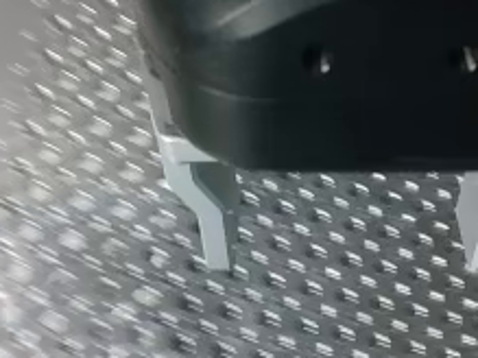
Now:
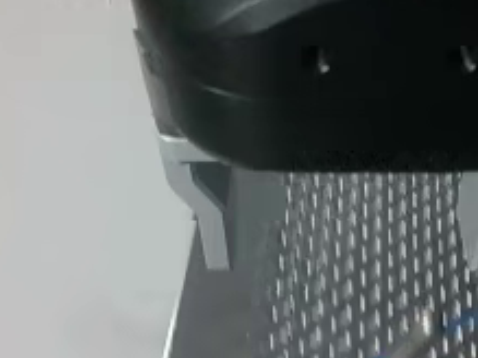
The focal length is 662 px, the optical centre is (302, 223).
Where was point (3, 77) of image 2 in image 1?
out of view
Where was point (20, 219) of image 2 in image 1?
out of view
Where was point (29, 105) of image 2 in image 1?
out of view
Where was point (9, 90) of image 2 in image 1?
out of view
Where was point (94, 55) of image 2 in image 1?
out of view
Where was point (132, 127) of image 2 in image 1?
out of view
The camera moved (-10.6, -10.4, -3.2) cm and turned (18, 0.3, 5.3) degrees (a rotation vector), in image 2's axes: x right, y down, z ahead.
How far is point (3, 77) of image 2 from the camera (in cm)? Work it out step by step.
Match in image 1: out of view, so can't triangulate
Depth ≈ 53.3 cm
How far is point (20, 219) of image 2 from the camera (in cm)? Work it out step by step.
Match in image 1: out of view, so can't triangulate
Depth ≈ 45.8 cm
